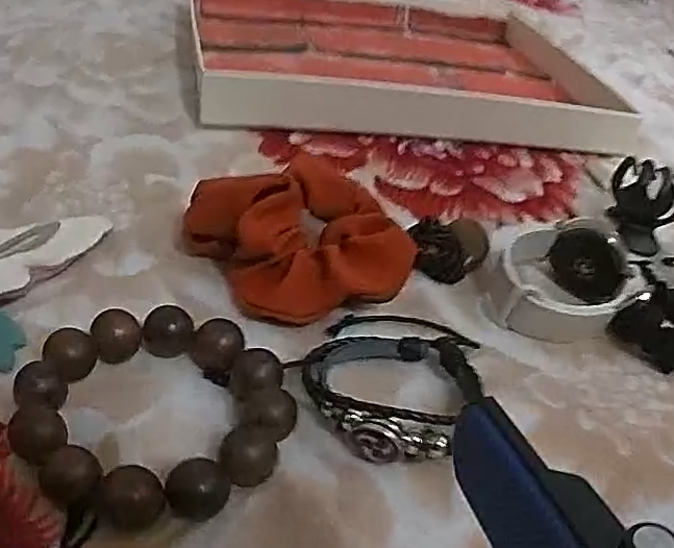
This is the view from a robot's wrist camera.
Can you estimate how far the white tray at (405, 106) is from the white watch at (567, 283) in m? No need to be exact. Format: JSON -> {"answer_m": 0.15}
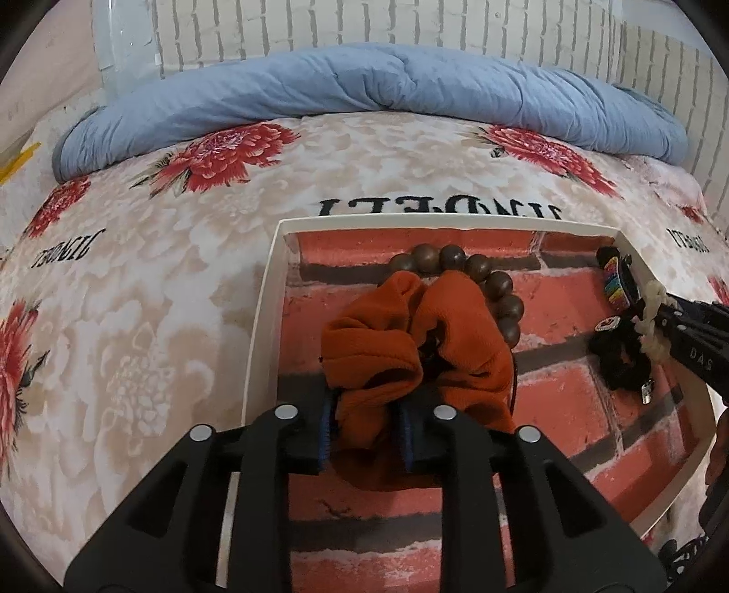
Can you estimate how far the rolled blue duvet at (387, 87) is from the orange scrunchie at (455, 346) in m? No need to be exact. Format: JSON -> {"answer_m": 0.52}
